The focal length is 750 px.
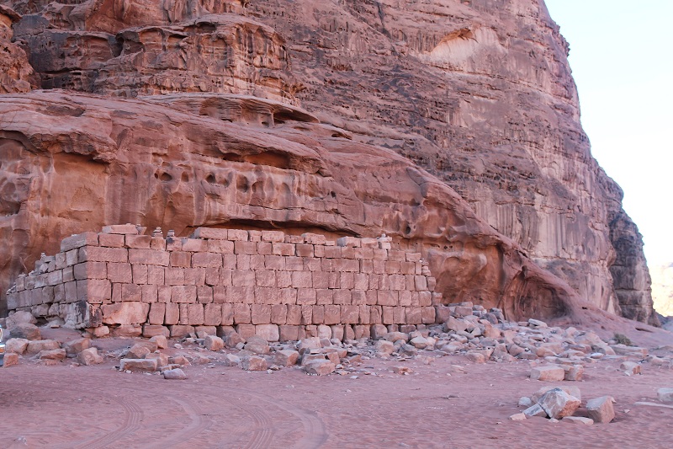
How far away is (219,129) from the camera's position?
55.8 feet

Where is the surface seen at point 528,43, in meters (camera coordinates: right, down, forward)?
(12.06, -11.35, 46.78)

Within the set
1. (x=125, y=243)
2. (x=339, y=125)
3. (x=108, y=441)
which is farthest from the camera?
(x=339, y=125)

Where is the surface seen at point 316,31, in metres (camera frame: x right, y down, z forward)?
(-1.01, -9.88, 38.25)

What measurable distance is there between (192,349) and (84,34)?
17.5 meters

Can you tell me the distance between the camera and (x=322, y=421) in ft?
26.4

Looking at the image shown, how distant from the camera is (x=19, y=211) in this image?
1449 centimetres

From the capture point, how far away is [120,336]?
1303 centimetres

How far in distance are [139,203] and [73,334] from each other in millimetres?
3765

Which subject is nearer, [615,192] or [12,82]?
[12,82]

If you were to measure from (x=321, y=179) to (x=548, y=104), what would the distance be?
31676 millimetres

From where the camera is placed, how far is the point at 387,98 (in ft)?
127

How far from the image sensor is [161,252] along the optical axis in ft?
45.3

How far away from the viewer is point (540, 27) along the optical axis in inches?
1921

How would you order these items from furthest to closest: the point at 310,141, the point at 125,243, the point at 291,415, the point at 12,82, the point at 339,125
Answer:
the point at 339,125 > the point at 12,82 > the point at 310,141 > the point at 125,243 > the point at 291,415

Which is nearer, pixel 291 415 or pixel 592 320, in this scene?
pixel 291 415

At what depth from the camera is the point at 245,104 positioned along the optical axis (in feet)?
67.2

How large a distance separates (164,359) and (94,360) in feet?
3.56

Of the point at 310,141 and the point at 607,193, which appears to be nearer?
the point at 310,141

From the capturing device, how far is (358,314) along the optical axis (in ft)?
52.9

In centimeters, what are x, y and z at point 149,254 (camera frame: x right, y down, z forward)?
(-343, 55, 1366)

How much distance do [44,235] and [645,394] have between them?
37.1ft

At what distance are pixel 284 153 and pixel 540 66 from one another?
109 feet
